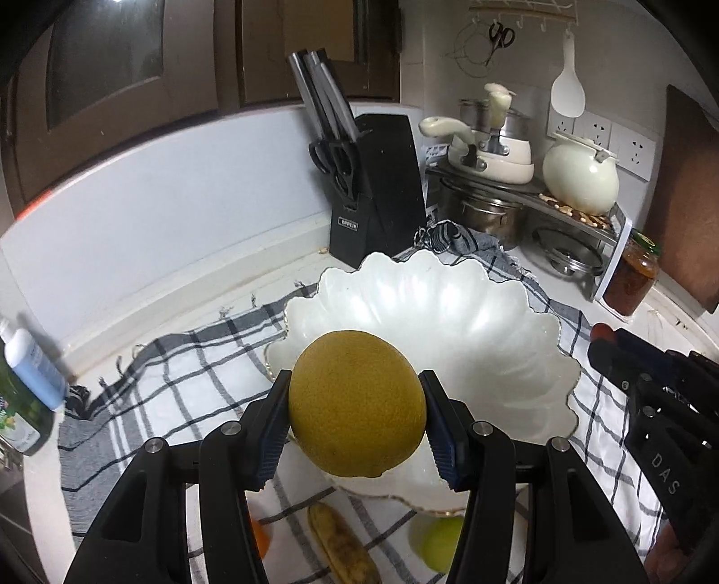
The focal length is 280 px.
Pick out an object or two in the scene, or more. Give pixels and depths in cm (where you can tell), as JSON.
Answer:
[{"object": "checked cloth", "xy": [180, 373], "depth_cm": 27.5}, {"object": "spotted banana", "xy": [342, 546]}, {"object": "white scalloped bowl", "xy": [530, 342], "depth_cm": 25.9}, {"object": "green fruit", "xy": [443, 544]}, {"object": "large yellow citrus", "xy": [357, 402], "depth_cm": 8.3}]

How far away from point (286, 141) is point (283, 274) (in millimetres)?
210

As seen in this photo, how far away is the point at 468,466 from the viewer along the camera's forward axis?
61 millimetres

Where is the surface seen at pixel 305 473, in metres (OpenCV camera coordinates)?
(-0.044, 0.145, 0.204)

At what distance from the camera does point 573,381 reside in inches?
7.33

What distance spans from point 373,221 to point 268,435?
35.1cm

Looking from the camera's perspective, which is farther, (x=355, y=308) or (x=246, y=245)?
(x=246, y=245)

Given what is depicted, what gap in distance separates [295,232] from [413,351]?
0.899 feet

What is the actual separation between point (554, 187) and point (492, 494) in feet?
1.702

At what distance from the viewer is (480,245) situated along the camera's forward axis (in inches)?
17.49

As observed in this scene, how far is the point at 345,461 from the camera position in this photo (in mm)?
81

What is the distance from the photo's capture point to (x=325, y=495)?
0.618 feet

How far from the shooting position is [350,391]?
85mm

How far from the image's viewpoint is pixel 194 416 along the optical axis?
23.8 cm

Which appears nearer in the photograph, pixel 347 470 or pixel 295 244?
pixel 347 470

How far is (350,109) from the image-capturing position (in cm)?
26.4

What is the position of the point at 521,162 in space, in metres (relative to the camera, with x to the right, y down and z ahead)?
(0.298, -0.256, 0.384)

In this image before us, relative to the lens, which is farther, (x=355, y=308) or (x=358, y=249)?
(x=358, y=249)
